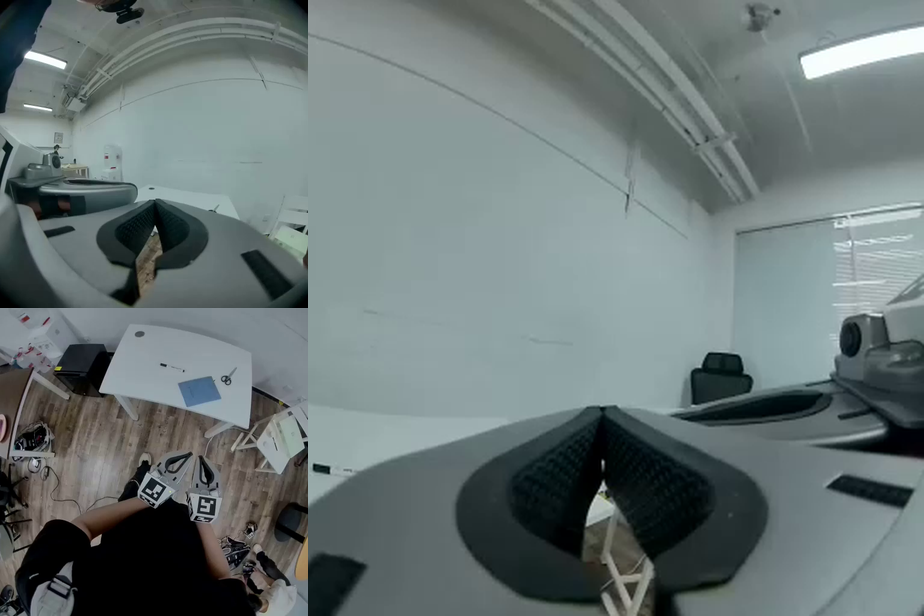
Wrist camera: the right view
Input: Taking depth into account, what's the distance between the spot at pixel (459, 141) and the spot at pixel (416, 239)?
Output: Approx. 0.50 meters.
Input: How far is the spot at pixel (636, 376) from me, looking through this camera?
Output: Approx. 1.73 meters.
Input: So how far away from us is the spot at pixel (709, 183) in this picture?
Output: Approx. 2.69 meters.
